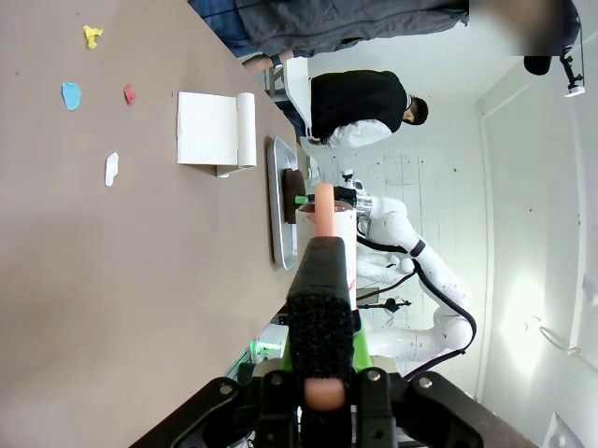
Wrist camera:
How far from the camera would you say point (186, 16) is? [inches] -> Around 16.9 in.
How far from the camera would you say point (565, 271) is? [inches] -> Around 79.1 in.
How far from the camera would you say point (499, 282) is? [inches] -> Around 135.7 in.
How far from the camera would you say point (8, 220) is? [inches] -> Around 7.0 in.
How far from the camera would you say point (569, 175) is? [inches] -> Around 74.3 in.
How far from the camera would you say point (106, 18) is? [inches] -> Around 10.4 in.
